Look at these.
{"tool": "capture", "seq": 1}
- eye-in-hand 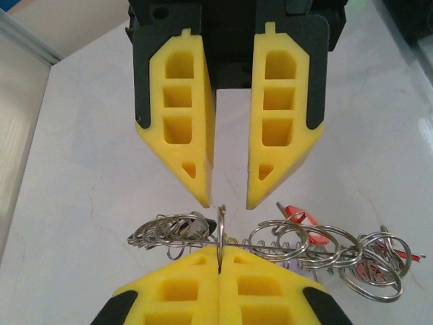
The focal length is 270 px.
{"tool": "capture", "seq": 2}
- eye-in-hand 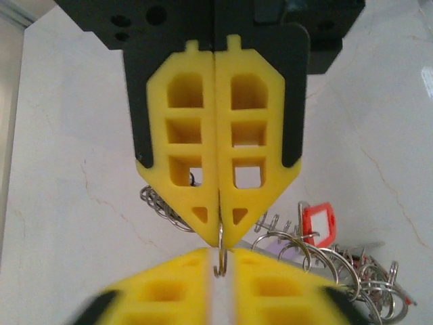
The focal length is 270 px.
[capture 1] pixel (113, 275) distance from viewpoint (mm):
366
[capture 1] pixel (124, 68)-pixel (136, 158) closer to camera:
pixel (136, 158)
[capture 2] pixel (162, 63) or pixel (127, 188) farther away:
pixel (127, 188)
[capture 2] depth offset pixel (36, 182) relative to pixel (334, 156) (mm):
225
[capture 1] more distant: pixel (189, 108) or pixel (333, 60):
pixel (333, 60)
